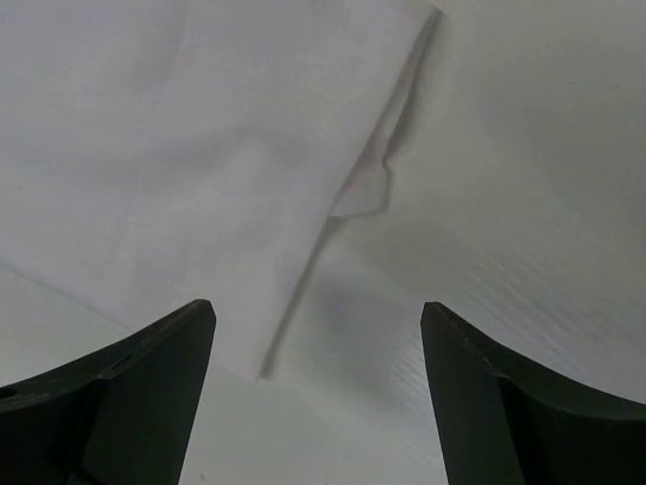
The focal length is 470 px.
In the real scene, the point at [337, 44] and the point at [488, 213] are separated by 8 cm, point to point.
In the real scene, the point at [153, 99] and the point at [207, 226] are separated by 5 cm, point to point.
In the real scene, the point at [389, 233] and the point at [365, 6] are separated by 8 cm, point to point.
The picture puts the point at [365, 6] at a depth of 16 cm.
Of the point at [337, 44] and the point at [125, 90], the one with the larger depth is the point at [125, 90].
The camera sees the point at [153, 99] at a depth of 19 cm.
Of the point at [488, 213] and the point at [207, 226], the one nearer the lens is the point at [488, 213].
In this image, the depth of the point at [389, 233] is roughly 18 cm.
